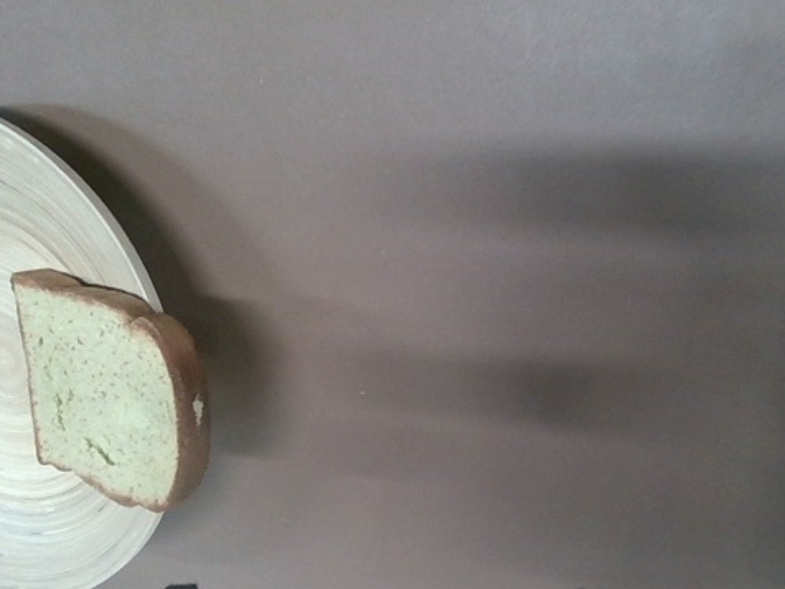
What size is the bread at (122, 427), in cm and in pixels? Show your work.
Physical size ≈ 12.5 cm
Edges: (102, 288), (133, 503)
Apparent size = √((133 − 102)² + (503 − 288)²) = 217 px
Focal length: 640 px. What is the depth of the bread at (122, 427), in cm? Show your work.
Depth = focal length × physical size / apparent size = 640 × 12.5 / 217 = 36.9 cm
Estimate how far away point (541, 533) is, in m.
0.362
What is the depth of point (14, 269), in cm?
38.5
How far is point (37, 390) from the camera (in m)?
0.367
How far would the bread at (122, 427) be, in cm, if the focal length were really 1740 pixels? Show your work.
Depth = focal length × physical size / apparent size = 1740 × 12.5 / 217 = 100.2 cm
